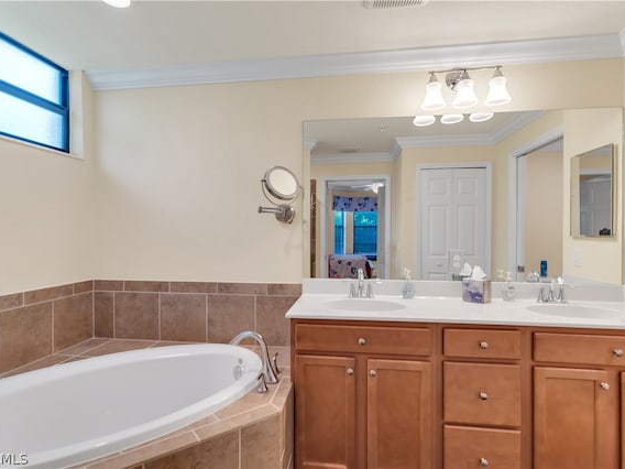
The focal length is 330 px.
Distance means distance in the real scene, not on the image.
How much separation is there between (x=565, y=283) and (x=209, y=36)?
2.55m

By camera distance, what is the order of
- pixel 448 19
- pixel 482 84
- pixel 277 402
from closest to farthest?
pixel 277 402, pixel 448 19, pixel 482 84

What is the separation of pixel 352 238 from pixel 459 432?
1.19m

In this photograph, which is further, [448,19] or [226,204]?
[226,204]

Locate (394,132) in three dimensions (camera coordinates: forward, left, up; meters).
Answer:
(2.16, -0.53, 0.66)

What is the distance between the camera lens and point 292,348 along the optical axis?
5.61ft

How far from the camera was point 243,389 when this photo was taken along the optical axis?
1512 mm

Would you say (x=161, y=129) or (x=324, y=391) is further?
(x=161, y=129)

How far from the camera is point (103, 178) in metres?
2.34

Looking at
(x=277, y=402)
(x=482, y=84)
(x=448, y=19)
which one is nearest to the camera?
(x=277, y=402)

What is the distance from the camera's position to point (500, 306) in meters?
1.87

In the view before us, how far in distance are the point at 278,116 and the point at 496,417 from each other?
6.84 ft

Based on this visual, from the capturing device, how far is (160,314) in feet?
7.52

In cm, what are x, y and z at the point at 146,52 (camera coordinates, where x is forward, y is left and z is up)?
(202, 103, 113)

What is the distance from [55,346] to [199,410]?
1.39 metres

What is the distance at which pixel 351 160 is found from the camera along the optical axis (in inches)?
87.9

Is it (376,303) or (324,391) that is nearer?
(324,391)

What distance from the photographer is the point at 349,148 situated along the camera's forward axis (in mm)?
2219

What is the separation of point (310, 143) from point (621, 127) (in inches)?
71.3

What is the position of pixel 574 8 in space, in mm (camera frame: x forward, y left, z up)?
(1661, -1284, 1109)

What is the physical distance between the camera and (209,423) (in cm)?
127

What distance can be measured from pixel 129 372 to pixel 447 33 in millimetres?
2619

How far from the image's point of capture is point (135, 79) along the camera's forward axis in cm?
226
